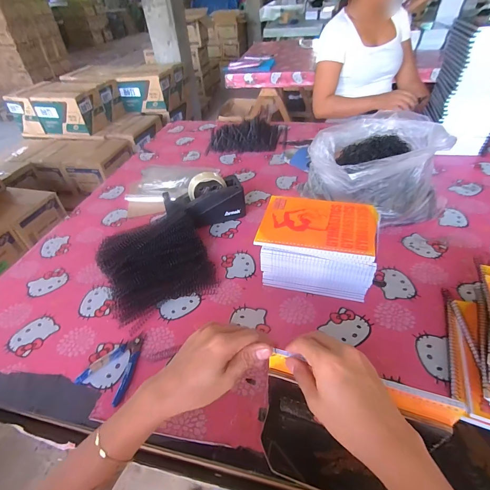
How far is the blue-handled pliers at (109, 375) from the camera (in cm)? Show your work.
Edge pixels: (139, 335), (104, 390)
Actual span across the view: about 10.9 cm
Span in the image = sqrt((139 - 104)^2 + (390 - 335)^2) = 65 px
Focal length: about 300 px
Depth = focal length * actual span / span in the image = 300 * 10.9 / 65 = 50.3 cm
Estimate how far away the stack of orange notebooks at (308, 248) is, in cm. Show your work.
Edge pixels: (253, 242), (376, 242)
Actual span across the view: about 24.3 cm
Span in the image = 376 - 253 = 123 px
Depth = focal length * actual span / span in the image = 300 * 24.3 / 123 = 59.3 cm
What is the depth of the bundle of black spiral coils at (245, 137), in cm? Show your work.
Edge pixels: (210, 135), (283, 131)
Actual span across the view: about 27.8 cm
Span in the image = sqrt((283 - 210)^2 + (135 - 131)^2) = 73 px
Depth = focal length * actual span / span in the image = 300 * 27.8 / 73 = 114.2 cm
